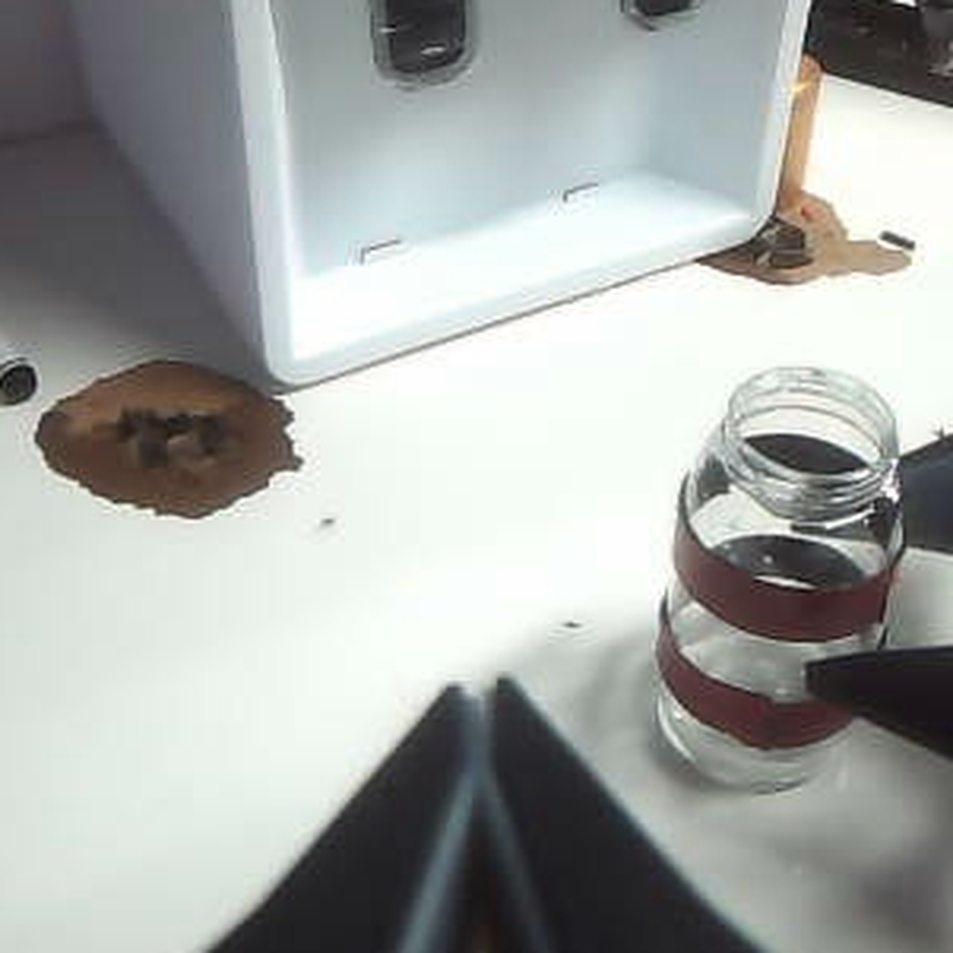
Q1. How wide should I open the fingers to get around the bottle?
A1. 5.7 centimetres.

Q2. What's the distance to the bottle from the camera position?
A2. 38.2 centimetres.

